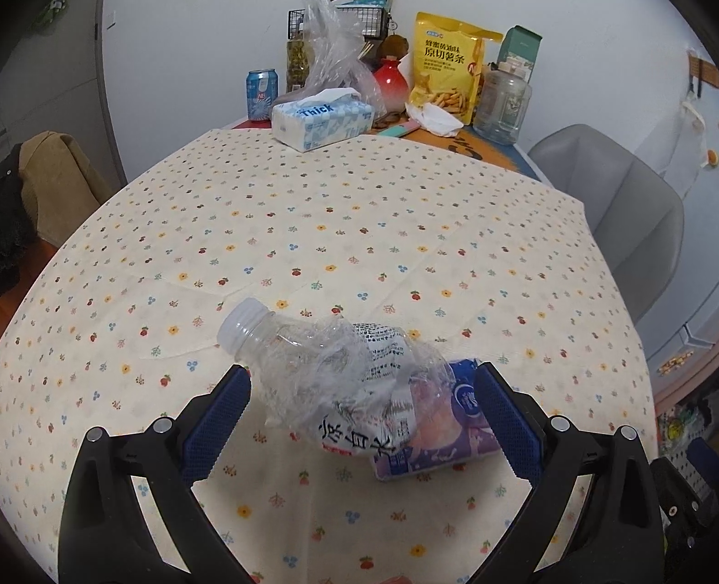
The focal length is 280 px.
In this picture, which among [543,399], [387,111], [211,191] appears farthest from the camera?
[387,111]

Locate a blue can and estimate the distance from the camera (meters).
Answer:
[261,94], 0.429 meters

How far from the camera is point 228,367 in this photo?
5.94 inches

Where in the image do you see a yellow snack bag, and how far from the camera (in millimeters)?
[452,69], 469 millimeters

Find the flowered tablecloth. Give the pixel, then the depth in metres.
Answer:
[361,233], 0.242 metres

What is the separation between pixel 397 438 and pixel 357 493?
0.158 ft

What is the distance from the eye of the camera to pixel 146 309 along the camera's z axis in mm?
168

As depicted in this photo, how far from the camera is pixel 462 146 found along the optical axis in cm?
47.3

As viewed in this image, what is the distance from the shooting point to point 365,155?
0.36 m

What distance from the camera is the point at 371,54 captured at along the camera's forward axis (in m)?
0.54

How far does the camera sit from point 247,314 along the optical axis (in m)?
0.13

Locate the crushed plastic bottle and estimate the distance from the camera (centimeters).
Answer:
(333, 384), 11.3 centimeters

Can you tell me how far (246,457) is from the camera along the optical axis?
0.12m

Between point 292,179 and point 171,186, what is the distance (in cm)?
16.7

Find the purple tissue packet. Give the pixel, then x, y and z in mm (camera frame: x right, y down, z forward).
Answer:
[448, 430], at (43, 67, 121)

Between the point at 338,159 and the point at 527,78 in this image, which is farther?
the point at 527,78

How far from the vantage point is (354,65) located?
42.6 cm

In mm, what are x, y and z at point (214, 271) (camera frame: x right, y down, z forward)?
(-113, -16, 199)

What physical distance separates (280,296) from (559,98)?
0.98 metres

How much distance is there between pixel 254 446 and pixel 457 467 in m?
0.11

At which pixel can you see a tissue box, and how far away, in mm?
[322,119], 332 mm

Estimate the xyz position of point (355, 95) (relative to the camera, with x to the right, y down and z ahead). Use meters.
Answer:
(-0.007, -0.304, 0.359)

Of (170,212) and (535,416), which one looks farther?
(170,212)
